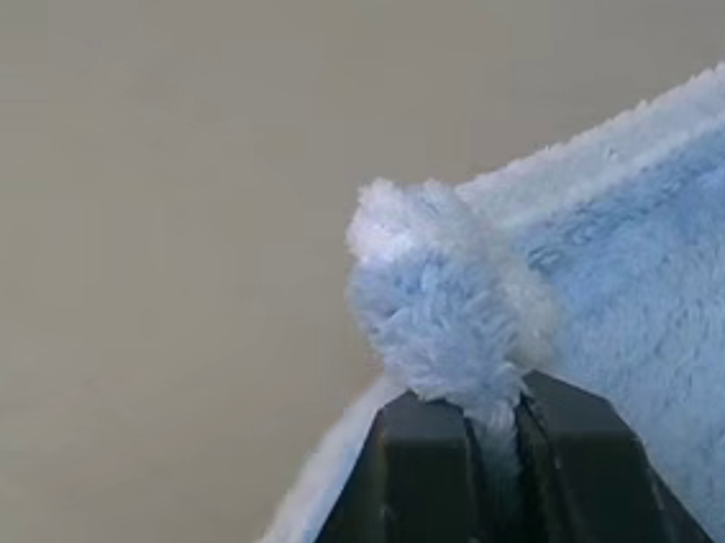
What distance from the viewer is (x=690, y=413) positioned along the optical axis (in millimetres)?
107

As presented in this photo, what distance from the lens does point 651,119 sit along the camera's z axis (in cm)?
12.3

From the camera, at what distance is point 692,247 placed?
0.118 metres

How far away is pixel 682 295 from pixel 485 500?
5.2 centimetres

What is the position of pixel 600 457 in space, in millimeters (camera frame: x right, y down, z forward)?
(18, 14, 75)

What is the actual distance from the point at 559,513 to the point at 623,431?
0.48 inches

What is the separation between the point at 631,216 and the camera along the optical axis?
117 mm

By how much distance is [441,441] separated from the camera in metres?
0.077

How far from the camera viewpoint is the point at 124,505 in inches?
5.83

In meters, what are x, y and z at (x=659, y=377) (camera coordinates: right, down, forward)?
(0.032, 0.012, 0.108)

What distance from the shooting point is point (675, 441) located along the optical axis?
104 millimetres

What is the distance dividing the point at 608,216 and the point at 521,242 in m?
0.013

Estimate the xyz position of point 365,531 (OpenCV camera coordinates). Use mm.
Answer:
(0, 18, 70)

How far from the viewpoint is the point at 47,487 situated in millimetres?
152

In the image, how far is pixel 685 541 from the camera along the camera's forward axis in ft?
0.227
